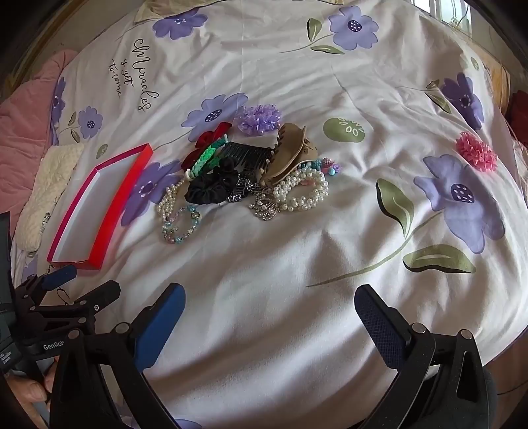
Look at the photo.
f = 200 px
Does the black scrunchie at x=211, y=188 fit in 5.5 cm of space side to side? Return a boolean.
False

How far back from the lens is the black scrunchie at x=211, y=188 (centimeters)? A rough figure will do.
25 cm.

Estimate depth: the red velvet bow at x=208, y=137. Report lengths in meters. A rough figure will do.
0.35 m.

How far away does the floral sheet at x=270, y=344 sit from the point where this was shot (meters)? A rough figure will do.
0.13 m.

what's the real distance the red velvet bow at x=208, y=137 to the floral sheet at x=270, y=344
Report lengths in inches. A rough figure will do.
14 in.

